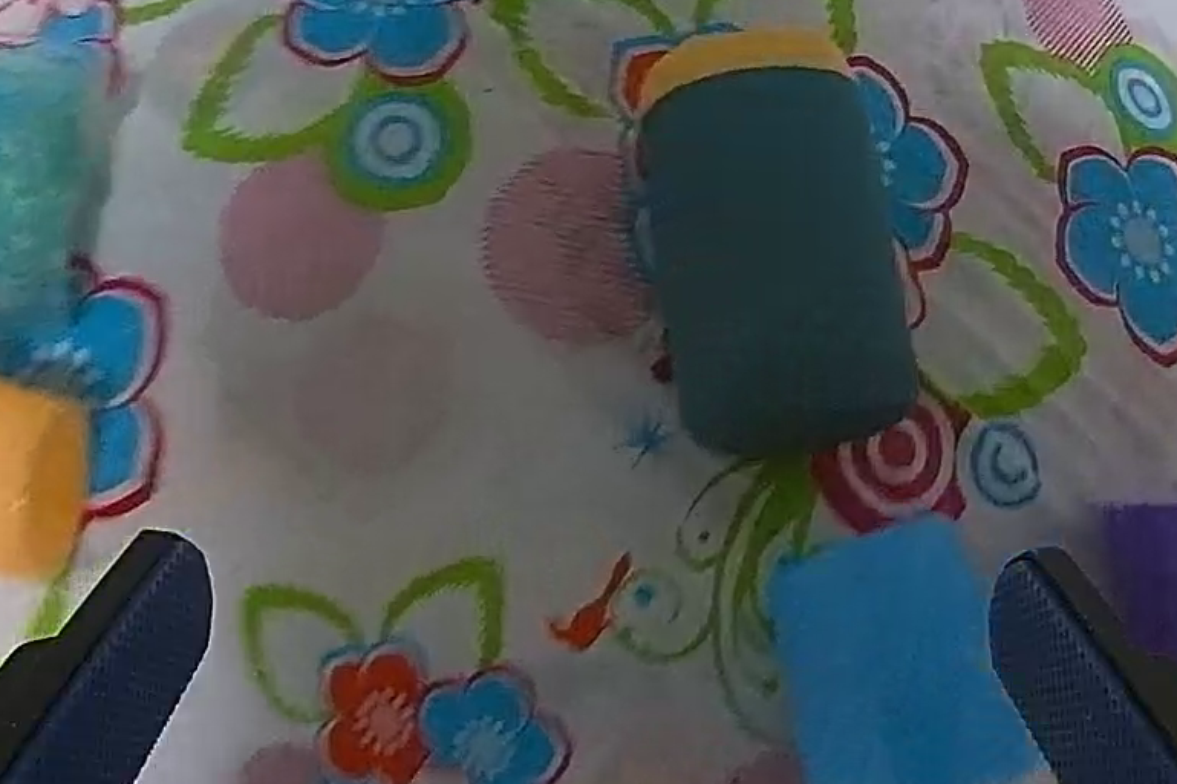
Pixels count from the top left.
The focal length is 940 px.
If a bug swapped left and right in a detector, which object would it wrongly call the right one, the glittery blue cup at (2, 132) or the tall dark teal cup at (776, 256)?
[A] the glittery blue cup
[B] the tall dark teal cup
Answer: A
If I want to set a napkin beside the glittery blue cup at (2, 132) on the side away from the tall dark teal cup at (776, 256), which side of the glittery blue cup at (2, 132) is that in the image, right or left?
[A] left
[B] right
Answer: A
